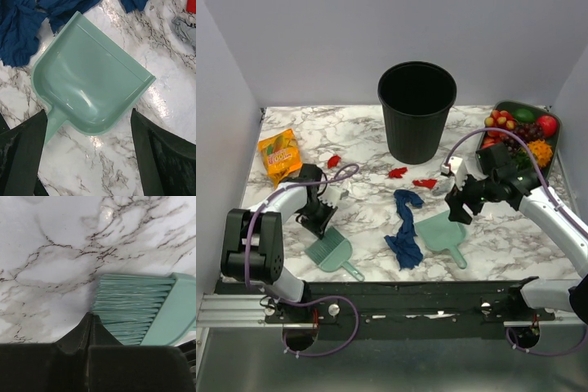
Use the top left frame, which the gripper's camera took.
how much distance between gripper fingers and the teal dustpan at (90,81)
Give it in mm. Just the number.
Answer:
144
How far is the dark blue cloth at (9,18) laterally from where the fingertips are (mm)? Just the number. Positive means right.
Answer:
-116
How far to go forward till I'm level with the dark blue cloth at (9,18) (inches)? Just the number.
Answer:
6.9
